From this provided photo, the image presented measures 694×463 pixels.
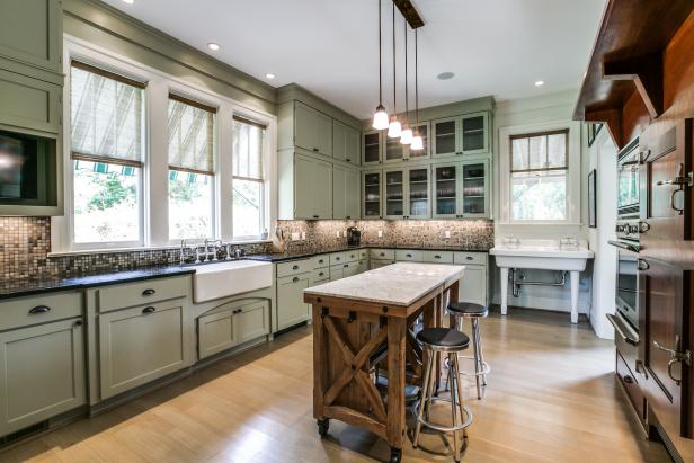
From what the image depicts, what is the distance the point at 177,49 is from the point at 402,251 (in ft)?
13.0

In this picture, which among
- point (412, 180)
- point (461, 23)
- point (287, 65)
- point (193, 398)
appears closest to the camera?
point (193, 398)

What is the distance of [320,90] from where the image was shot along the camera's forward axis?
4.61 metres

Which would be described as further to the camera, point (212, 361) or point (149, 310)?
point (212, 361)

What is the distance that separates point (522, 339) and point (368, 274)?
2280 millimetres

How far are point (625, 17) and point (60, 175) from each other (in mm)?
3346

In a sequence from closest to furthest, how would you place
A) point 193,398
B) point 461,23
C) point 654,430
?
1. point 654,430
2. point 193,398
3. point 461,23

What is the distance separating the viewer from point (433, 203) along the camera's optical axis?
5434 millimetres

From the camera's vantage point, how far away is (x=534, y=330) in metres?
4.07

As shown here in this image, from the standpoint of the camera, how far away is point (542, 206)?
16.2 ft

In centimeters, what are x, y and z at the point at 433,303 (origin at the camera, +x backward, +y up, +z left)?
(-269, -58, -70)

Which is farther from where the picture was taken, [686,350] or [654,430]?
[654,430]

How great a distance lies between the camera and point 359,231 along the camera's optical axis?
19.8 feet

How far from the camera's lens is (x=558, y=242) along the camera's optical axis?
480 cm

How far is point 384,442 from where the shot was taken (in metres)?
2.04

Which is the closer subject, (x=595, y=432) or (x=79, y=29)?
(x=595, y=432)

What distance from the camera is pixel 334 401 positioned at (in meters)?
2.05

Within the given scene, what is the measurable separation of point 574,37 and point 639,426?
11.1 feet

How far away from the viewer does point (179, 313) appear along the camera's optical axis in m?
2.80

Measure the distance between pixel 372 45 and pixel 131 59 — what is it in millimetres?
2267

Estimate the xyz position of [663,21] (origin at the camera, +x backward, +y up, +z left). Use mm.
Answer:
(-1387, 875, -1320)

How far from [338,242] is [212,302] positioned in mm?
3062

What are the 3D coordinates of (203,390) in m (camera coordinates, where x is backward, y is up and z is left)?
(-2.68, -1.28, 1.16)
